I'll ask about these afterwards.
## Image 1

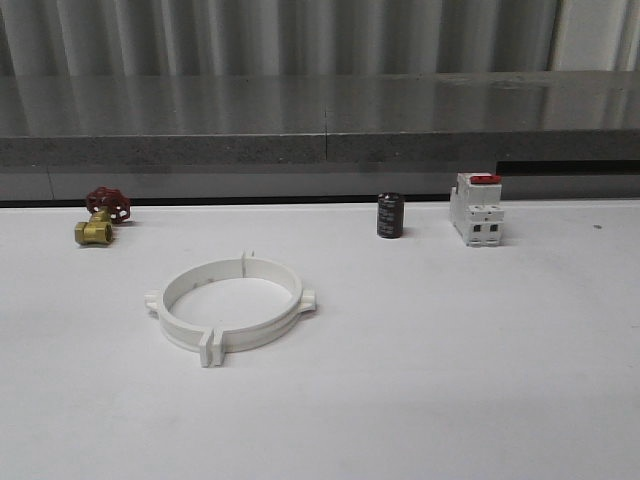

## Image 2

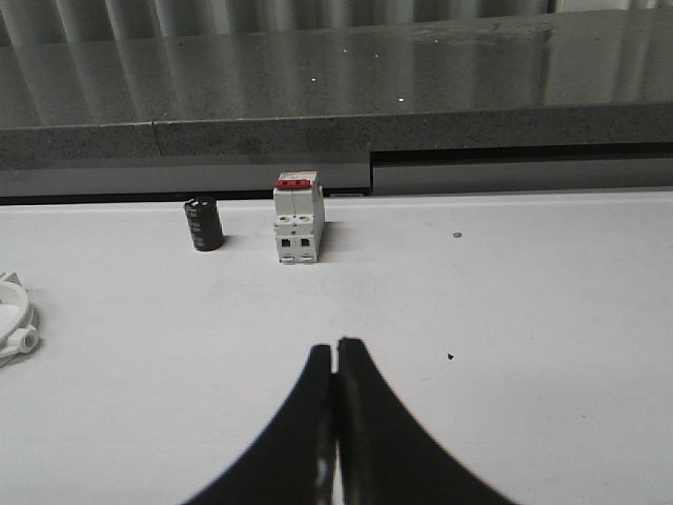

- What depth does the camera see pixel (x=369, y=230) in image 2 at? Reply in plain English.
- The range from the camera to pixel (x=369, y=230) in image 2 is 0.515 metres.
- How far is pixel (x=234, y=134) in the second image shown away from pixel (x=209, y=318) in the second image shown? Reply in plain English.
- distance from pixel (x=234, y=134) in the second image shown to pixel (x=209, y=318) in the second image shown is roughly 0.217 metres
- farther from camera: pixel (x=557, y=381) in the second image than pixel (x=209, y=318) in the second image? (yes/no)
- no
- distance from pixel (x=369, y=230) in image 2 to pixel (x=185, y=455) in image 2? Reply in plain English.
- The distance of pixel (x=369, y=230) in image 2 from pixel (x=185, y=455) in image 2 is about 0.279 metres.
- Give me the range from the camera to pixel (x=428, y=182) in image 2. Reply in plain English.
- From where the picture was taken, pixel (x=428, y=182) in image 2 is about 0.572 metres away.
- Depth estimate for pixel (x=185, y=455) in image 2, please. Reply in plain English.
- The depth of pixel (x=185, y=455) in image 2 is 0.303 metres.
